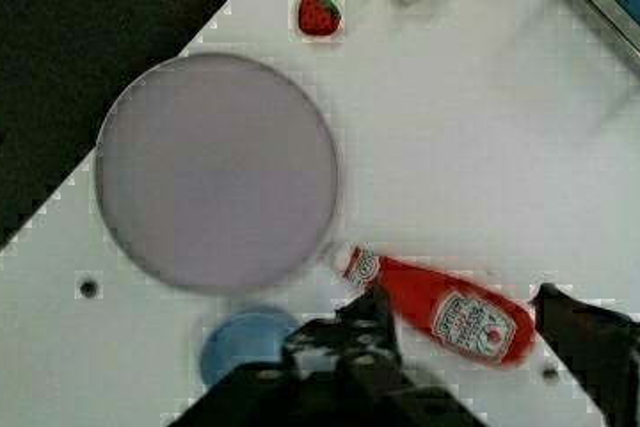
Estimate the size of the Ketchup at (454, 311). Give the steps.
Real size ≈ 21.5 cm
Edges: (337, 253), (529, 349)
Size in the image = √((529 - 337)² + (349 - 253)²) = 215 px
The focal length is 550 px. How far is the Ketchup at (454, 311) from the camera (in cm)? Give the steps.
Distance = focal length × real size / size in the image = 550 × 21.5 / 215 = 55.0 cm
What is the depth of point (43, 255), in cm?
57.5
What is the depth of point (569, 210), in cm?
59.1
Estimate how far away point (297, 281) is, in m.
0.584
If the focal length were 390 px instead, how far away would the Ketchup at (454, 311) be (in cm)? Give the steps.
Distance = focal length × real size / size in the image = 390 × 21.5 / 215 = 39.0 cm
